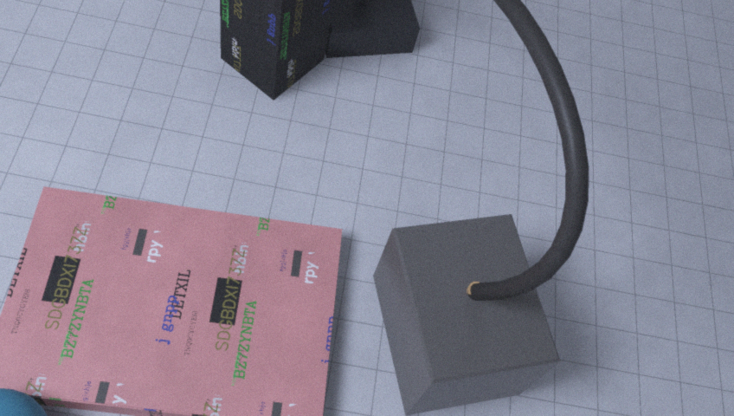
Question: Can you tell how far pixel (136, 315) is from the camera, in metres? Just the number.
Answer: 0.572

Question: Tell me if pixel (462, 287) is nearer to the camera than 1 m.
Answer: Yes

Question: In this picture, how far from the camera is pixel (518, 55), in metres? Just the number.
Answer: 0.789

